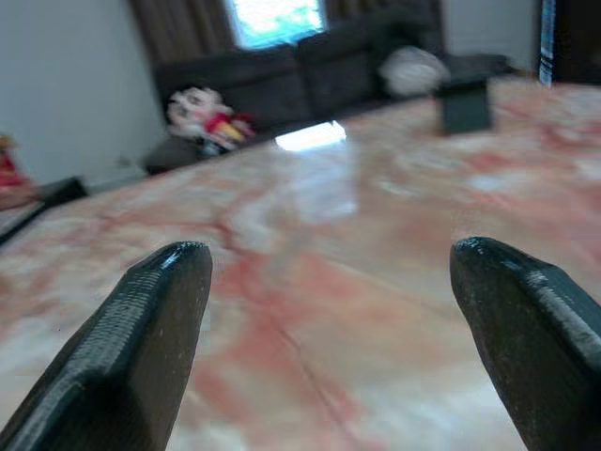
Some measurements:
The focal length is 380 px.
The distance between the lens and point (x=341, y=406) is 0.192 m.
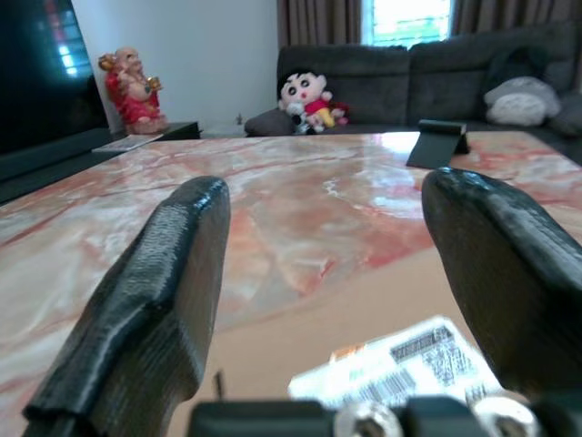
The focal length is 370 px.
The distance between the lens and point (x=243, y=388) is 0.211 m.
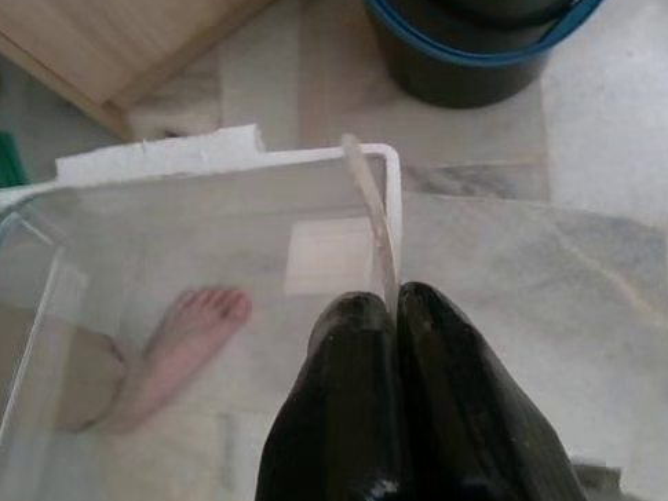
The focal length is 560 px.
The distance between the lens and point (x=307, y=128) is 0.805 m.
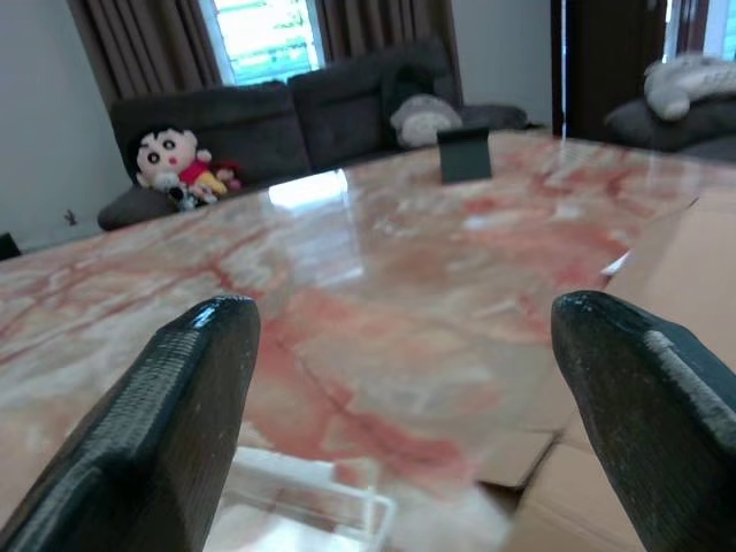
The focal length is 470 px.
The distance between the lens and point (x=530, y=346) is 0.277 m.
